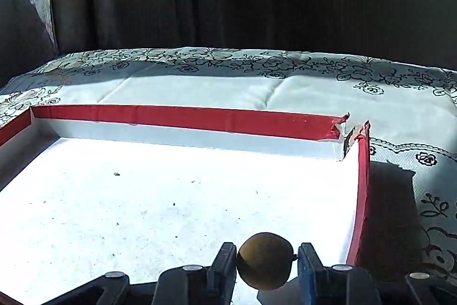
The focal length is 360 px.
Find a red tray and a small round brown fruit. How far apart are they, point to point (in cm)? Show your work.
Red tray: pixel (195, 117), depth: about 27.6 cm
Small round brown fruit: pixel (266, 266), depth: about 12.7 cm
Offset in the image plane: about 9.5 cm
Depth offset = 27.6 - 12.7 = 14.9 cm
Total distance = sqrt(offset in the image plane^2 + depth offset^2) = sqrt(9.5^2 + 14.9^2) = 17.7 cm
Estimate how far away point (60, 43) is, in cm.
61.3
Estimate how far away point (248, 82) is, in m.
0.401
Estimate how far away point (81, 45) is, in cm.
64.2
